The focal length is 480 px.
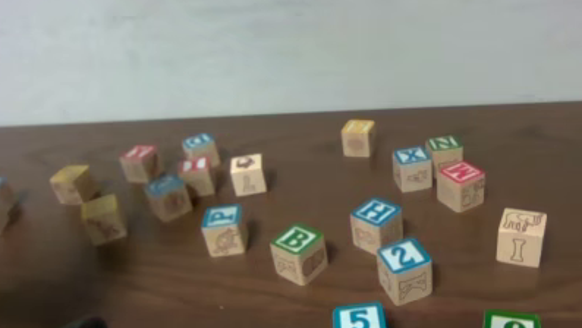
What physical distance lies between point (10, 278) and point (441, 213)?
372 mm

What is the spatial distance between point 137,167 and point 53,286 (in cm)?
15.6

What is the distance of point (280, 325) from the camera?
1.050 feet

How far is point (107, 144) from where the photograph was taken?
652 mm

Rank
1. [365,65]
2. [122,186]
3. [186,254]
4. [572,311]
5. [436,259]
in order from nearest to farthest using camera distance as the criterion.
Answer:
[572,311] < [436,259] < [186,254] < [122,186] < [365,65]

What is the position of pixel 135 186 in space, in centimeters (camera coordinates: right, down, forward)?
(-16.6, 2.5, 53.5)

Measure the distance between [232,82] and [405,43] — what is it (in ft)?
0.760

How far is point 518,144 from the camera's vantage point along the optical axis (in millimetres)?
478

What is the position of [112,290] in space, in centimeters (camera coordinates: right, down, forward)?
(-14.0, 10.0, 38.8)

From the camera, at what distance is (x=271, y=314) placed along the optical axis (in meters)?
0.331

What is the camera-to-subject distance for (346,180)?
47.1 cm

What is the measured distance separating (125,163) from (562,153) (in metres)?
0.453

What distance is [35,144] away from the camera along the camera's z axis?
694mm

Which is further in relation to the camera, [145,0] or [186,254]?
[145,0]

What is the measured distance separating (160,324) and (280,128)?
317mm

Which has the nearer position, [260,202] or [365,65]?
[260,202]

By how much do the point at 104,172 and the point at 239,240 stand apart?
0.869 feet

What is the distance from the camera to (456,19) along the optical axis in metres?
0.539

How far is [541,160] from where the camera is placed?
445mm

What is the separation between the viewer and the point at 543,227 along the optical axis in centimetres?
31.1

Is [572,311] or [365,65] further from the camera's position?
[365,65]

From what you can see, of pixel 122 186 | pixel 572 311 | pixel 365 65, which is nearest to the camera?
pixel 572 311

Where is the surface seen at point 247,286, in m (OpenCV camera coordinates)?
(-0.032, 0.093, 0.363)
